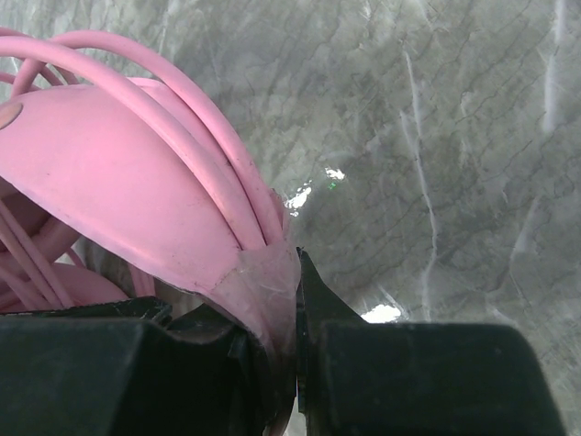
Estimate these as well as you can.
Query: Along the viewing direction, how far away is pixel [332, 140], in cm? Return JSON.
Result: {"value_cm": 15.6}
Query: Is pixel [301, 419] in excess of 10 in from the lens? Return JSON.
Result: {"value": false}
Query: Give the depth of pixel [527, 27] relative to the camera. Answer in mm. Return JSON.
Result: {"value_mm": 119}
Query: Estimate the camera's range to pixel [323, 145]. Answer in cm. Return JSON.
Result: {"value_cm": 15.8}
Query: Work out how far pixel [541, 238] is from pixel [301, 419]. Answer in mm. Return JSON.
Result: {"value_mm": 145}
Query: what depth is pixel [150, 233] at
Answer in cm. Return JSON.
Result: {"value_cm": 8.0}
